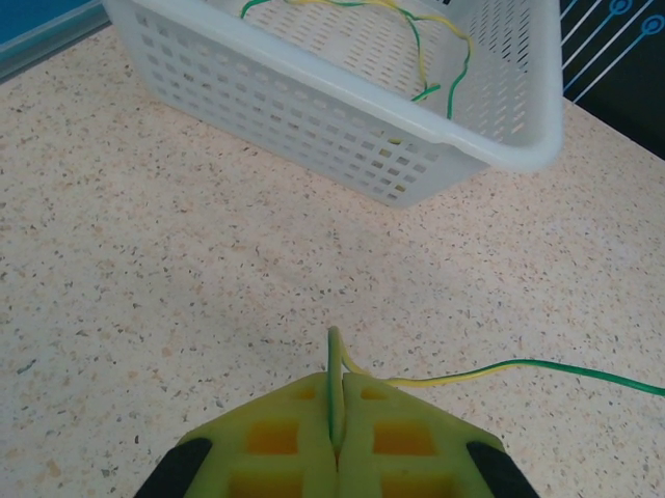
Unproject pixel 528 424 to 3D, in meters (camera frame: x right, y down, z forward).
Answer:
(0.116, 0.105, 0.238)

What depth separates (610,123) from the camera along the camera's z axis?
18.12 inches

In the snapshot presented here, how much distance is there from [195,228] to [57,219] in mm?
70

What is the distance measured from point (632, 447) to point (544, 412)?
65 mm

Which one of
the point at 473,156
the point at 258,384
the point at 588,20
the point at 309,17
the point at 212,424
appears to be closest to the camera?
the point at 212,424

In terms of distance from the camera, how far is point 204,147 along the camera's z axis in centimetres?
26.1

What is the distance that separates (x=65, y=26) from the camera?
11.65 inches

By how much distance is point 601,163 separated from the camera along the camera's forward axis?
0.40 meters

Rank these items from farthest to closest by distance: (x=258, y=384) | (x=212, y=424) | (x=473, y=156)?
(x=258, y=384) → (x=473, y=156) → (x=212, y=424)

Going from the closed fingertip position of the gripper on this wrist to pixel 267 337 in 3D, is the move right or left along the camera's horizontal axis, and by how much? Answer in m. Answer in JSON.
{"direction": "left", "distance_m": 0.036}

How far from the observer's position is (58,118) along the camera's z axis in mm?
239

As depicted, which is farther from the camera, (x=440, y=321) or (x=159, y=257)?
(x=440, y=321)

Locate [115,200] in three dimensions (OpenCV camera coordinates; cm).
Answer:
(-12.2, -2.7, 22.6)

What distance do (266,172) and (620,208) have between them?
330 mm

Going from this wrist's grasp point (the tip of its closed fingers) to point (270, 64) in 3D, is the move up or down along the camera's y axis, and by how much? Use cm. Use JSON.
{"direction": "up", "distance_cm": 11.1}

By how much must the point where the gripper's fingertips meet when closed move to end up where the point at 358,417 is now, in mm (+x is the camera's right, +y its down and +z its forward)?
(3, -4, -22)

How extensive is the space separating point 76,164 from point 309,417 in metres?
0.23

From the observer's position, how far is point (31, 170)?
0.718 ft

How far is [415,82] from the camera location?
356mm

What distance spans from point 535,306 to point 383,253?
0.386ft

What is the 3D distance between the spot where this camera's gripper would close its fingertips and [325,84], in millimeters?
128

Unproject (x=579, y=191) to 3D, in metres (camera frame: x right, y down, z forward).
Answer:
(0.225, -0.052, 0.365)

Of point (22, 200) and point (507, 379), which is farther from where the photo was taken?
point (507, 379)

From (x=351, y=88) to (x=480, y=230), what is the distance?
0.18 meters

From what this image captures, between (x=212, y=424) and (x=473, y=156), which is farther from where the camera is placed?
(x=473, y=156)

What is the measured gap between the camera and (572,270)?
312 millimetres

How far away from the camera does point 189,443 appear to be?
0.06 meters
